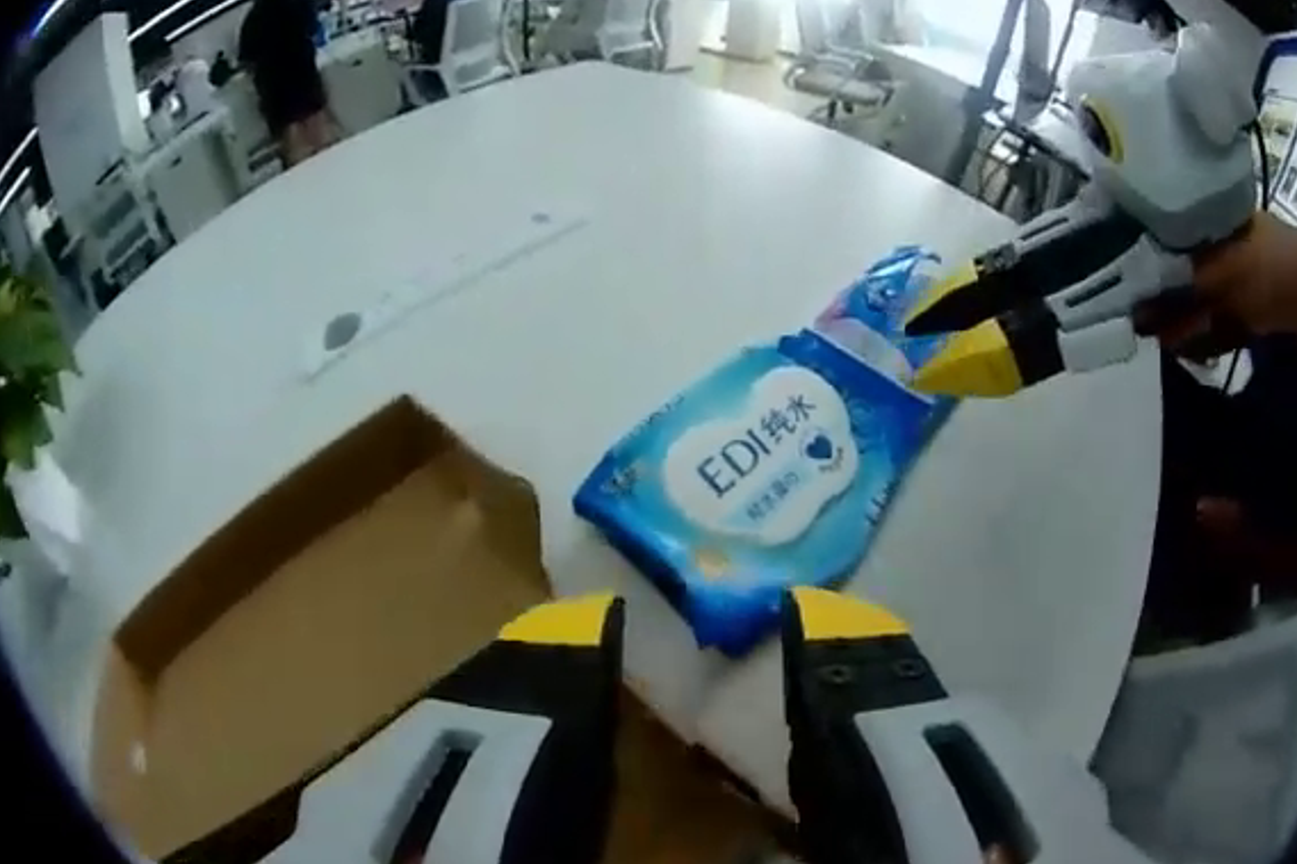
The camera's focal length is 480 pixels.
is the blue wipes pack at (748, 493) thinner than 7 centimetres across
No.

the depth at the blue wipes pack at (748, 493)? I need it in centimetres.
Roughly 21.8 centimetres.

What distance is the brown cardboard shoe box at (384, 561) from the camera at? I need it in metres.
Roughly 0.196 metres.

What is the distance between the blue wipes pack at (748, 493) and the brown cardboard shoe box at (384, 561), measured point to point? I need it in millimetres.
Roughly 192 millimetres.

